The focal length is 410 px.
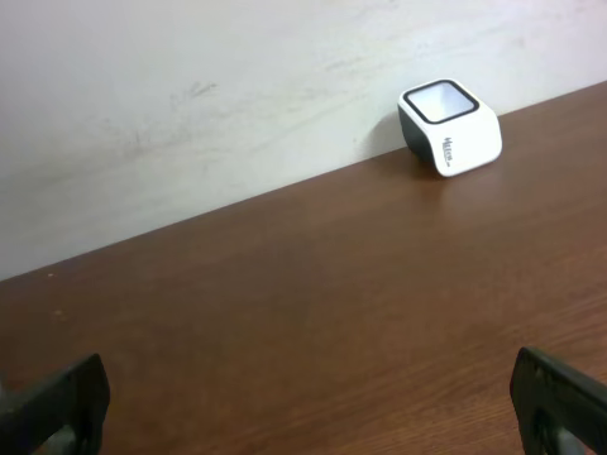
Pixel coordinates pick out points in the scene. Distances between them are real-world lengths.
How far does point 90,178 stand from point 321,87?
359 mm

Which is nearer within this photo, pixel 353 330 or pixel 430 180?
pixel 353 330

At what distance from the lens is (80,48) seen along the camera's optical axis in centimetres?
52.3

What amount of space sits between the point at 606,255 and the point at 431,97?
0.968ft

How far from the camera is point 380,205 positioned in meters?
0.506

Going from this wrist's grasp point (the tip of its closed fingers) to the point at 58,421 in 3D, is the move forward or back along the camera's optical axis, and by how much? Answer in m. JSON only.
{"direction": "back", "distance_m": 0.017}

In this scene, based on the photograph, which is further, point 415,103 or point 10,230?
point 10,230

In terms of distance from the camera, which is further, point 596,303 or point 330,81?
point 330,81

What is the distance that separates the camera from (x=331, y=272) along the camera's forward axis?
42.1cm

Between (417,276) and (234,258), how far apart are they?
22.7cm

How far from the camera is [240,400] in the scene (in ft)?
1.039

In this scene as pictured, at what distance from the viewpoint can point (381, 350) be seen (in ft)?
1.039

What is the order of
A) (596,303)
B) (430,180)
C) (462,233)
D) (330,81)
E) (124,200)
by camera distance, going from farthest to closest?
(124,200) > (330,81) > (430,180) > (462,233) > (596,303)

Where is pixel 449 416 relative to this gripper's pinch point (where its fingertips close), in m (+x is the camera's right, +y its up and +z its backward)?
(0.091, -0.086, -0.161)

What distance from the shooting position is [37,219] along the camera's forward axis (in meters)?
0.620

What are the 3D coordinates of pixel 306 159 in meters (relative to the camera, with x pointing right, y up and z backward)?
(0.005, 0.103, -0.627)

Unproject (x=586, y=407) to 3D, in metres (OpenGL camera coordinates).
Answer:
(0.050, -0.032, -0.071)

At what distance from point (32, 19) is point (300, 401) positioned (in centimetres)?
54.3

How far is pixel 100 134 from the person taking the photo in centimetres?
57.4

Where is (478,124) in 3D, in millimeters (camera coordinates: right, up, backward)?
(211, 124, -488)

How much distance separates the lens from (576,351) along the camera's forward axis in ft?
0.871

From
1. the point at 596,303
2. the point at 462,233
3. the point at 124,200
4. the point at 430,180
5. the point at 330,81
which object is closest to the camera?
the point at 596,303

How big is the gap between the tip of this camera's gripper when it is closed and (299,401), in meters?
0.225

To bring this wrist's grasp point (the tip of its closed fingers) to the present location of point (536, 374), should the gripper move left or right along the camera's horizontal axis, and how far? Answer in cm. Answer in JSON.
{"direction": "right", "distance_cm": 4.8}

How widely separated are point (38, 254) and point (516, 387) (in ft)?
2.368

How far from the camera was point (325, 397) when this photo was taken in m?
0.296

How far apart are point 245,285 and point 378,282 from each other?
146 millimetres
